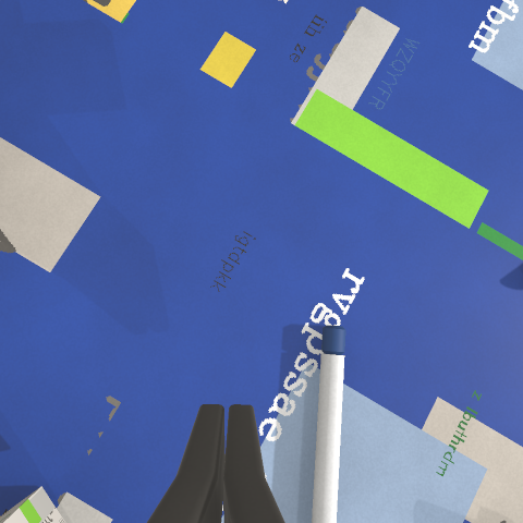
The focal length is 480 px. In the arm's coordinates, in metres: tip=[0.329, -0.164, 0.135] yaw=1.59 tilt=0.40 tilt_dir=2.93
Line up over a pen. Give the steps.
Pen: at (329, 425)
Going straight down, the gripper lands at: (221, 416)
Error right in the image ≈ 0.032 m
Error up in the image ≈ -0.002 m
Image right, in the arm's axes = (cos(yaw), sin(yaw)) = (cos(1.59), sin(1.59)) = (-0.019, 1.000)
Image up, in the arm's axes = (-sin(yaw), cos(yaw)) = (-1.000, -0.019)
Move = error right × image right + error up × image up = 0.032 × (-0.019, 1.000) + (-0.002) × (-1.000, -0.019) = (0.001, 0.032) m
Target = tip + move = (0.329, -0.164) + (0.001, 0.032) = (0.330, -0.132) m
Distance to move = √(0.001² + 0.032²) = 0.032 m
Already lined up (within 0.02 m)? 0.032 ≥ 0.02, so no
